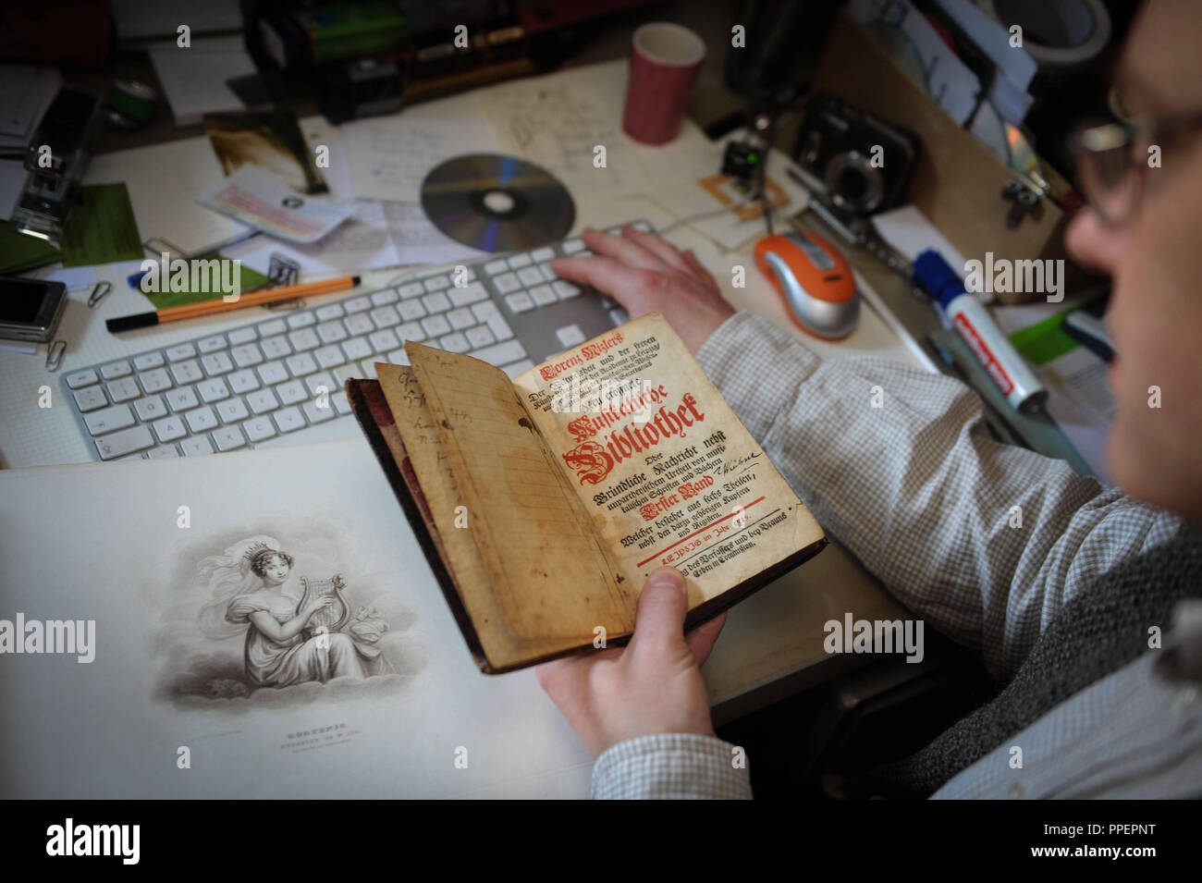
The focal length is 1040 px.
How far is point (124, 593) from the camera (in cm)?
56.5
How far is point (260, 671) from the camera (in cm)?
55.8
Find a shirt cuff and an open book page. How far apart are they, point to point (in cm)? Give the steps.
Shirt cuff: at (672, 769), depth: about 53.3 cm
Open book page: at (515, 513), depth: about 53.8 cm
Gap across the image: about 15.4 cm
Depth gap = 53.8 - 53.3 = 0.5 cm
Total distance = sqrt(gap across the image^2 + depth gap^2) = sqrt(15.4^2 + 0.5^2) = 15.4 cm
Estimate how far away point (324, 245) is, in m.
0.78
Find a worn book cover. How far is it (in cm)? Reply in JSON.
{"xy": [577, 490], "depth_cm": 58.4}
